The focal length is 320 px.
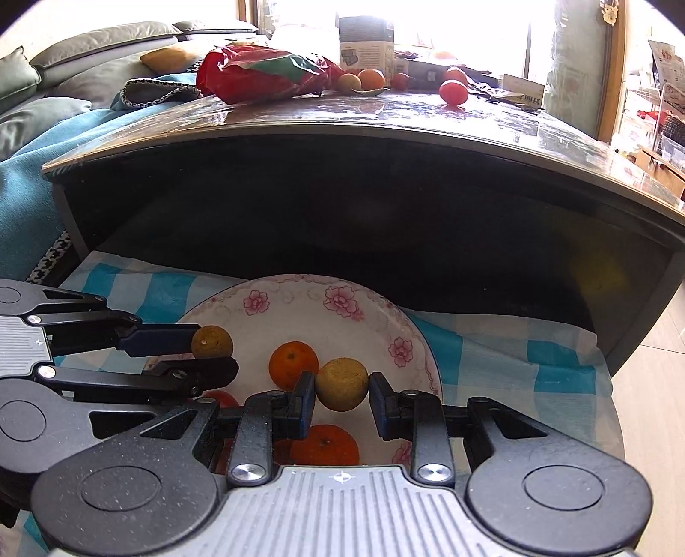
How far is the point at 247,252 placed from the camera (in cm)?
24.1

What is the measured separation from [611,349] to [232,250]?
0.341 meters

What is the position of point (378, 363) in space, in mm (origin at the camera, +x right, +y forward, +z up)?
(22, 195, -38)

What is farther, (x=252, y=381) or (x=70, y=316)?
(x=252, y=381)

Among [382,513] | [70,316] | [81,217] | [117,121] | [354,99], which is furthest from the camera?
[117,121]

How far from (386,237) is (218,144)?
125 millimetres

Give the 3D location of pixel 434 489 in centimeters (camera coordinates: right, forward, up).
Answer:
(1.7, 5.1, -3.6)

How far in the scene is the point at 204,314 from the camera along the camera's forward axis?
0.210 meters

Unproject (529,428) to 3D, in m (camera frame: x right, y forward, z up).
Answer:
(0.050, 0.070, -0.034)

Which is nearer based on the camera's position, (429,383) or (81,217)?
(429,383)

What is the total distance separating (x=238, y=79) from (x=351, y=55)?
287 mm

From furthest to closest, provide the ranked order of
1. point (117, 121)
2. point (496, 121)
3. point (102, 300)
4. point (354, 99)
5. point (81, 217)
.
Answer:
1. point (117, 121)
2. point (81, 217)
3. point (354, 99)
4. point (496, 121)
5. point (102, 300)

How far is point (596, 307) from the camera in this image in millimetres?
189

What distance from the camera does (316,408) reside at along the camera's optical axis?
179mm

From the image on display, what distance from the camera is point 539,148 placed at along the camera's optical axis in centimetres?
13.6

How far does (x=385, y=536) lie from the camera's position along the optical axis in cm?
4.1

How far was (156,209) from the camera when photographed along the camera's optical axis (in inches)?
9.13

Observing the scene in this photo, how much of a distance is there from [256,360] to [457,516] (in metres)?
0.180

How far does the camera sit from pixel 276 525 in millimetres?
43

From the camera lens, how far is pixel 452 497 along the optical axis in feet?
0.160

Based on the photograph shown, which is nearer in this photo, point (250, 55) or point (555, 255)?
point (555, 255)

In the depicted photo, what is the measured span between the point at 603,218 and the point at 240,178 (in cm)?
23.2

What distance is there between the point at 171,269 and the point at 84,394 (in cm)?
22.3
